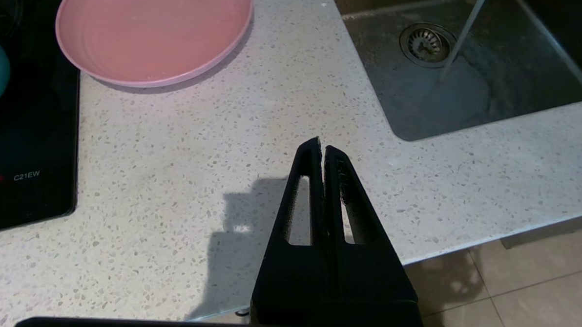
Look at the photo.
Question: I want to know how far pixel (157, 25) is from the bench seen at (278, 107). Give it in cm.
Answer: around 17.0 centimeters

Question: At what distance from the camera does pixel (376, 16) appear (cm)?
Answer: around 65.1 centimeters

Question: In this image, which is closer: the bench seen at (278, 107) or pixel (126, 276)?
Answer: pixel (126, 276)

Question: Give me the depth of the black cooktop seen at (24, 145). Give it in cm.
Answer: around 27.6 centimeters

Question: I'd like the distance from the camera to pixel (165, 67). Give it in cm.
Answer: around 31.5 centimeters

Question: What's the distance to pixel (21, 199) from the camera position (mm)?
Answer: around 255 millimeters

